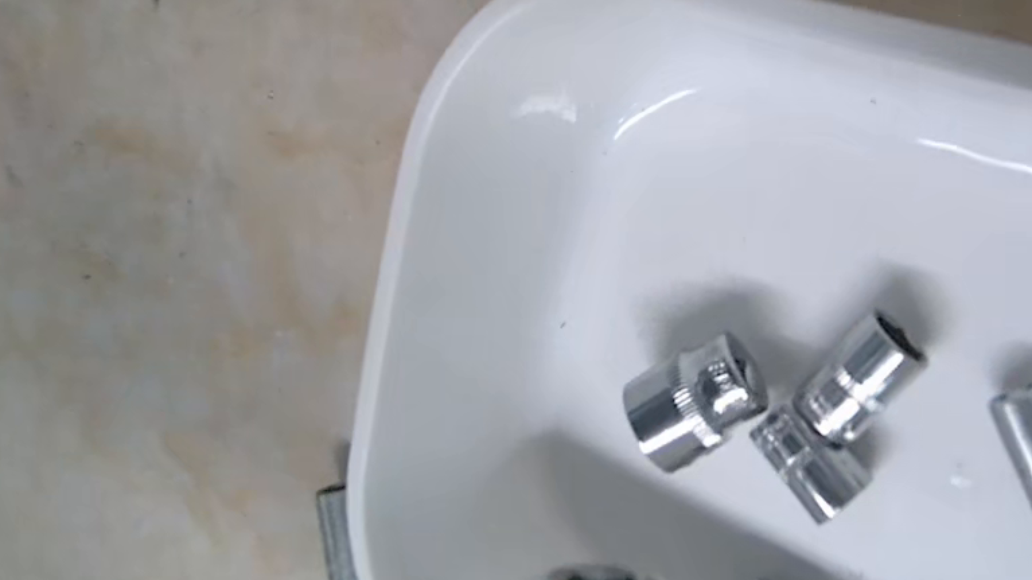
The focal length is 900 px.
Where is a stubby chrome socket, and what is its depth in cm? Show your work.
Position in the image: (697, 393)
Edge pixels: (635, 435), (758, 368)
Size in pixels = √((758 - 635)² + (435 - 368)²) = 140 px
Actual size ≈ 3.4 cm
Distance from the camera = focal length · actual size / size in pixels = 900 · 3.4 / 140 = 21.9 cm
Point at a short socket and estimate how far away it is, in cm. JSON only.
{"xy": [822, 471], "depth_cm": 20.4}
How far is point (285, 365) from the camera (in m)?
0.310
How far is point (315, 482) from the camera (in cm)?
30.9
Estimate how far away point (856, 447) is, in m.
0.210
